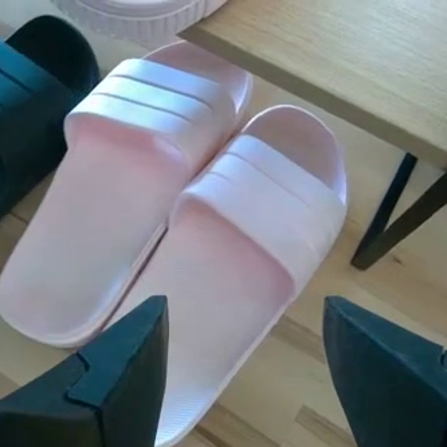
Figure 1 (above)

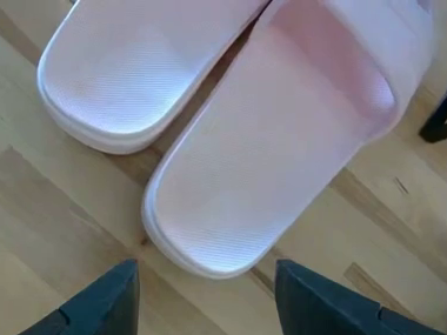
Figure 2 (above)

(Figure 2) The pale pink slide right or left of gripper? right
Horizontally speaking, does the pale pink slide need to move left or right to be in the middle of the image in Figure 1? right
